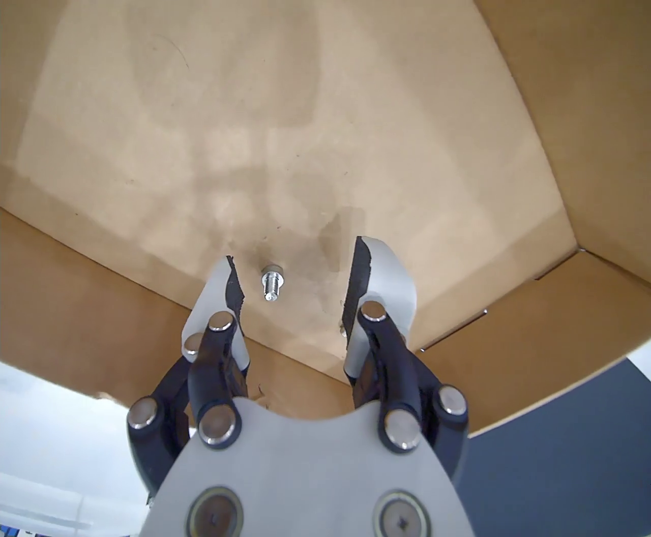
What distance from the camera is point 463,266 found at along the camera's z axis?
149 mm

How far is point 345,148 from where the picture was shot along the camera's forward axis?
0.107 m

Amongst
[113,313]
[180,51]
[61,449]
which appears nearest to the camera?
[180,51]

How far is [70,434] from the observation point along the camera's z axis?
26.4cm

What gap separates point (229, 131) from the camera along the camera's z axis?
101 millimetres

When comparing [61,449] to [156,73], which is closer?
[156,73]

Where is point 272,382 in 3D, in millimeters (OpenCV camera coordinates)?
(-25, 79, 159)

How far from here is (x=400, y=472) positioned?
0.162 feet

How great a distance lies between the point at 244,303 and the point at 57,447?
0.379m

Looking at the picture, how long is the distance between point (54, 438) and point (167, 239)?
1.168 ft

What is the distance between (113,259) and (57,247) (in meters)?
0.025

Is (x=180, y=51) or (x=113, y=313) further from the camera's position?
(x=113, y=313)

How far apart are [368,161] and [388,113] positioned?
21mm

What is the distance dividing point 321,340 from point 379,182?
0.116 metres

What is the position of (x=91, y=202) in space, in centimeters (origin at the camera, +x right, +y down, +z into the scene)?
(-10.3, -2.8, 11.3)

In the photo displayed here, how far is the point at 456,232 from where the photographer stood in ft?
0.444

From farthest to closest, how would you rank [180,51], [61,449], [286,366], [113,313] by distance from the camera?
[61,449]
[286,366]
[113,313]
[180,51]

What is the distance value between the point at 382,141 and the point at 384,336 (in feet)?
0.274

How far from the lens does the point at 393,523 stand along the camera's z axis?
43 millimetres

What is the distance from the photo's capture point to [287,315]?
161mm

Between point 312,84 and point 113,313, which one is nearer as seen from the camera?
point 312,84

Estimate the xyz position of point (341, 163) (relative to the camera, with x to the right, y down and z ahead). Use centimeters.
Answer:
(1.4, -4.5, 11.1)

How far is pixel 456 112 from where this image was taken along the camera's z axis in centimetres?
10.1
